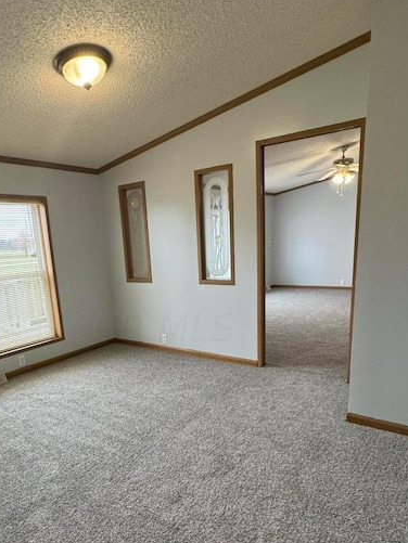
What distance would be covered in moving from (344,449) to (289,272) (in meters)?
7.22

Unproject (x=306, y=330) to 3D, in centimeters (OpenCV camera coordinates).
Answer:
(141, 88, 530)

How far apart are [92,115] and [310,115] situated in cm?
188

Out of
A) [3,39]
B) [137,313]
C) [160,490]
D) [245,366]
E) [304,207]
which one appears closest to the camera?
[160,490]

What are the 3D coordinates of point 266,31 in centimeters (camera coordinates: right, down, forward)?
(39, -159, 284)

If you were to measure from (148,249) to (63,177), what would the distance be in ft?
4.29

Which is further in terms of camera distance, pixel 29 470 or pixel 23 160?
pixel 23 160

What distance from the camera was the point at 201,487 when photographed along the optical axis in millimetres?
1909

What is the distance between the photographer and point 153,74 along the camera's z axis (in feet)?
9.93

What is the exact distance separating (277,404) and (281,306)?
4252mm

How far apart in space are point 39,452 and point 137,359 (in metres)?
2.02

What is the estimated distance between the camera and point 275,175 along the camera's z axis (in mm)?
6991

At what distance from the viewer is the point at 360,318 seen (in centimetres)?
260

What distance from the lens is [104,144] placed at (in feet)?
13.6

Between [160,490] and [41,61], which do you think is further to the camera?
[41,61]

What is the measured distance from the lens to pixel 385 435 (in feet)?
8.08

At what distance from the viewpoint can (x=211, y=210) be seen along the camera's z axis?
4.15 metres

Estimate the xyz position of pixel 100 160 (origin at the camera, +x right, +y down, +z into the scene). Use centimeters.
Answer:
(-129, -130, 458)

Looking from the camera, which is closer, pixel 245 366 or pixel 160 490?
pixel 160 490

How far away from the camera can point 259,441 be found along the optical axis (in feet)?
7.82

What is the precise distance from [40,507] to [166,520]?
0.71m

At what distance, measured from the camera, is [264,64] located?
3255mm

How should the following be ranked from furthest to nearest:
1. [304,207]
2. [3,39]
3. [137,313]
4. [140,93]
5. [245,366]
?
[304,207] → [137,313] → [245,366] → [140,93] → [3,39]
